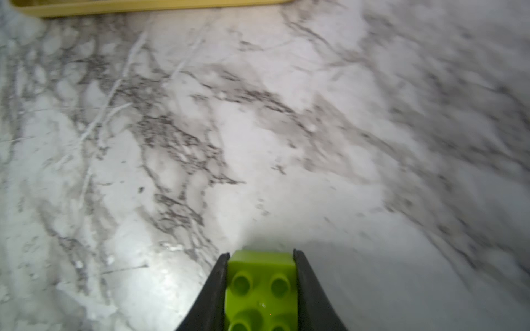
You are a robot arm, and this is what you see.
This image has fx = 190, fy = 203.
- What is the distance that the fingertips are from the lime lego brick located at (261, 286)? Measure in millimetres. Roughly is fine. Reply in plain English.
- About 18 mm straight-line.
